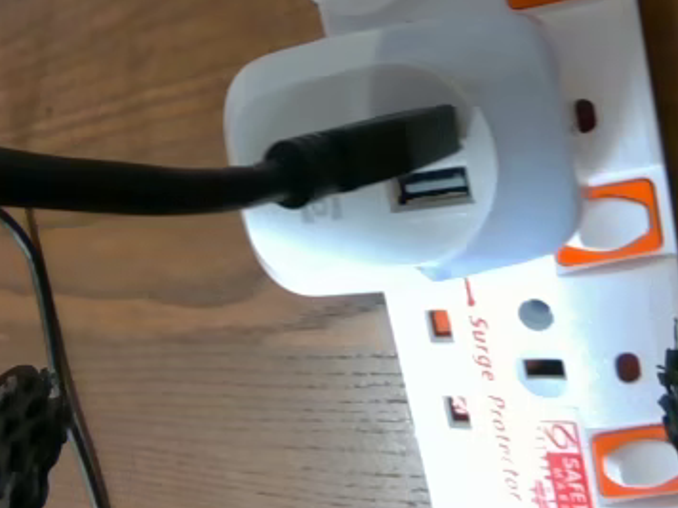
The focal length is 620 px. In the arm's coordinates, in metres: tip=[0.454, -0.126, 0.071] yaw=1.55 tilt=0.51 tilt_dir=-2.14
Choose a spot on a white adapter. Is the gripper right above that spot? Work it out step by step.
White adapter: pixel (478, 214)
Spot straight below the gripper: (446, 280)
Gap right in the image: about 0.015 m
Gap up in the image: about 0.025 m
Image right, in the arm's axes = (cos(yaw), sin(yaw)) = (cos(1.55), sin(1.55)) = (0.021, 1.000)
Image up, in the arm's axes = (-sin(yaw), cos(yaw)) = (-1.000, 0.021)
Move = gap right * image right + gap up * image up = 0.015 * (0.021, 1.000) + 0.025 * (-1.000, 0.021) = (-0.025, 0.016) m
Target = tip + move = (0.454, -0.126) + (-0.025, 0.016) = (0.429, -0.110) m
Length of the move = sqrt((-0.025)^2 + 0.016^2) = 0.030 m
Lined up (within 0.02 m)? 0.030 >= 0.02, so no
